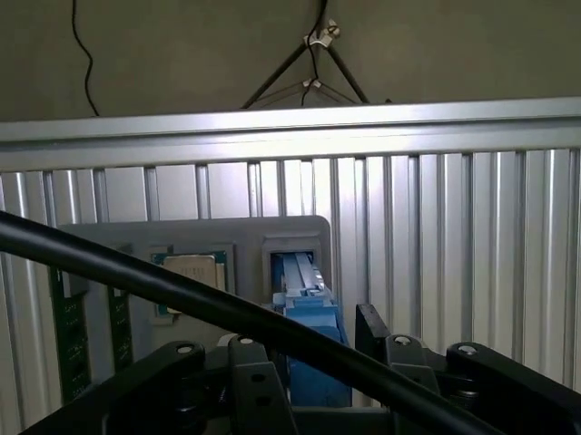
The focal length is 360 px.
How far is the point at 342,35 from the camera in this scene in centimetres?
107.2

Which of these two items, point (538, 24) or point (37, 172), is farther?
point (538, 24)

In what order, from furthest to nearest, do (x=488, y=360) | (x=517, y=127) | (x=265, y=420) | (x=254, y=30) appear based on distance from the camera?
(x=254, y=30), (x=517, y=127), (x=488, y=360), (x=265, y=420)

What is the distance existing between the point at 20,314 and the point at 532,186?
1.340ft

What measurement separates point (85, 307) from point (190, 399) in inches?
8.44

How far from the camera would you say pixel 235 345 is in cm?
10.8

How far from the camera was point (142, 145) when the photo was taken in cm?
26.7

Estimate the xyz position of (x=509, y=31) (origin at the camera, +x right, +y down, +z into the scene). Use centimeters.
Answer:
(66.6, -57.8, 107.1)

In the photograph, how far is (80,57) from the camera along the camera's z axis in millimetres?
1075

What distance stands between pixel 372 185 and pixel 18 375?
12.50 inches

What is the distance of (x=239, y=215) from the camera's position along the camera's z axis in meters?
0.268

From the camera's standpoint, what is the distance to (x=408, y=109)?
26.4cm

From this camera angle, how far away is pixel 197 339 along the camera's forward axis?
272 millimetres

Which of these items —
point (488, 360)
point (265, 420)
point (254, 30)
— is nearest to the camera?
point (265, 420)

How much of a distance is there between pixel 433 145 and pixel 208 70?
0.964 meters

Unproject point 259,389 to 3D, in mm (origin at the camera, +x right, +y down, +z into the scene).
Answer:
(-7, 39, 83)

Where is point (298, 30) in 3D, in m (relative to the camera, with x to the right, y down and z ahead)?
(0.024, -0.571, 1.059)

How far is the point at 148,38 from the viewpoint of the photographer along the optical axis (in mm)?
1070

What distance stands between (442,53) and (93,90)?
3.493 ft

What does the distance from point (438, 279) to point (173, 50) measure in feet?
3.543

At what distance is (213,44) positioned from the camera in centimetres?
106.7

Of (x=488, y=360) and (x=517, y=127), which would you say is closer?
(x=488, y=360)

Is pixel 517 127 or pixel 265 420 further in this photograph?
pixel 517 127
